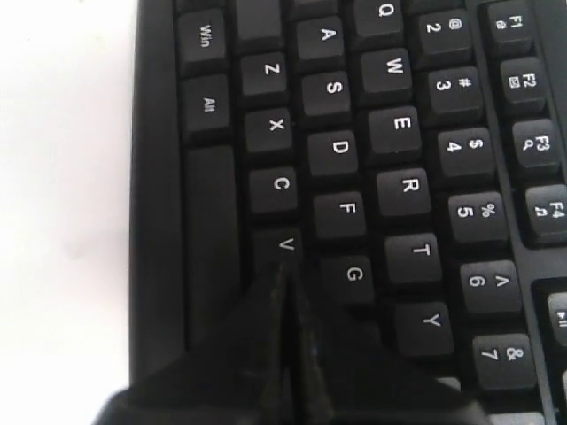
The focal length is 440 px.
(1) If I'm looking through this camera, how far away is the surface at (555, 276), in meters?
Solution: 0.121
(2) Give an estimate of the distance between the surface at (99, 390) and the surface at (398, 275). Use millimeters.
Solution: 106
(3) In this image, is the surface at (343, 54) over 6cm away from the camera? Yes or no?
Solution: yes
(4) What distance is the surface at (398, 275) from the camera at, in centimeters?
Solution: 12.4
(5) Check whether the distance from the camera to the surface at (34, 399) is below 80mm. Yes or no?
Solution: no
